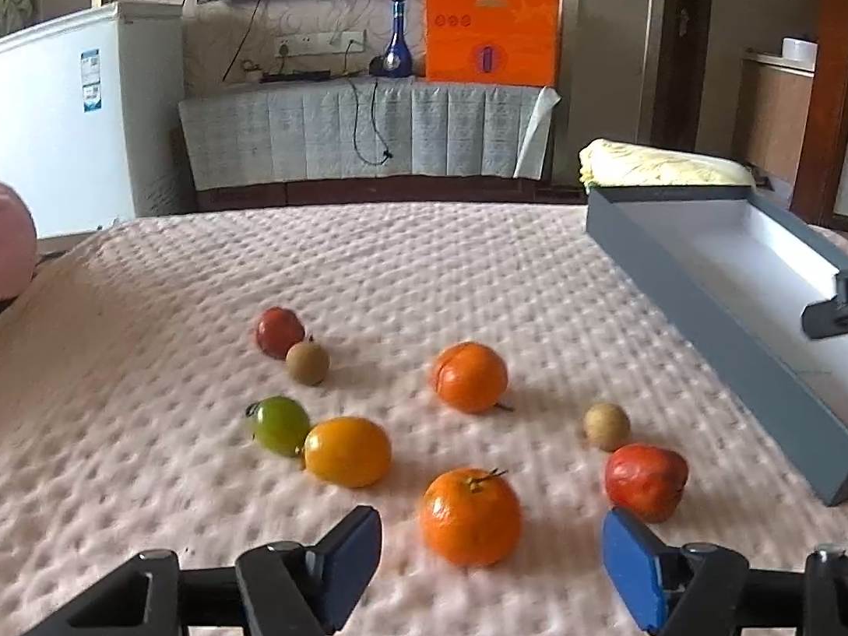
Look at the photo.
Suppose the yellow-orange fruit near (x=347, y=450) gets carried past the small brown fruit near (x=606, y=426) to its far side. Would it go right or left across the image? right
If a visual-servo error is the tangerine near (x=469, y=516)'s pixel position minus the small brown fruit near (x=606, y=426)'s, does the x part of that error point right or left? left
